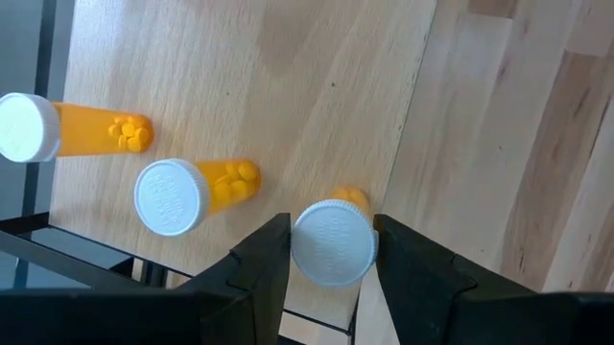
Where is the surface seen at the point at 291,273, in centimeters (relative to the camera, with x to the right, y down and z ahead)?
(-1.0, 5.2, 16.5)

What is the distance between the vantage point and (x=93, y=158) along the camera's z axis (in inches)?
7.30

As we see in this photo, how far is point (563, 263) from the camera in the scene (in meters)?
0.270

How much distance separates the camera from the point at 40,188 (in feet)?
4.669

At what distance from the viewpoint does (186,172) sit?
103mm

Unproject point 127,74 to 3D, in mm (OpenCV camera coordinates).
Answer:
(-103, -57, 174)

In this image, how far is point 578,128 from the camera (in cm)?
25.7

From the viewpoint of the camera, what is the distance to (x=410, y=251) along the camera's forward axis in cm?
7.7

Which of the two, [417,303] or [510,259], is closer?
[417,303]

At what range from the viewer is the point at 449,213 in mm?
286

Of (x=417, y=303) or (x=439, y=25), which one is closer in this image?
(x=417, y=303)

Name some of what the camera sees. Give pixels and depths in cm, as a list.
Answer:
- shelf (287,86): 15.6 cm

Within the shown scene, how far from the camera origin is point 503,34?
262mm

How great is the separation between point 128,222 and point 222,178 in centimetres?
9.2

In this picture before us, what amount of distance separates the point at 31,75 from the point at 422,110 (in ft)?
5.797

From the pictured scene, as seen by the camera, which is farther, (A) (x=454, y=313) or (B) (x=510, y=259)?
(B) (x=510, y=259)

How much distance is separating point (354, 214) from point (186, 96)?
4.82 inches
